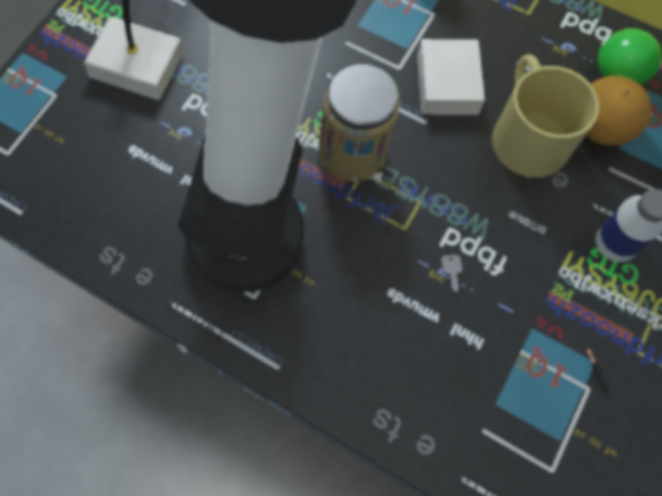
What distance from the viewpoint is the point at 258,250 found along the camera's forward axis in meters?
0.793

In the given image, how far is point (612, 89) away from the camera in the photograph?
93.9 centimetres

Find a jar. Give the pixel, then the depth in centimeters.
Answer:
[357,122], 83.0 centimeters

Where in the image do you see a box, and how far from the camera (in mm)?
(451, 76), 974 mm

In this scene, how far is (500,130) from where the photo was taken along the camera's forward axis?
952 millimetres

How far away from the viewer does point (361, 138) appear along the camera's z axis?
85.1 cm

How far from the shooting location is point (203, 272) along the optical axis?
2.881 feet

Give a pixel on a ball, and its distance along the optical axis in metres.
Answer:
(631, 56), 0.967 metres

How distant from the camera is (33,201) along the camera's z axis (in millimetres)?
916

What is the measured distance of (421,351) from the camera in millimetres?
888

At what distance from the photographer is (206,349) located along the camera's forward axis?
871 millimetres
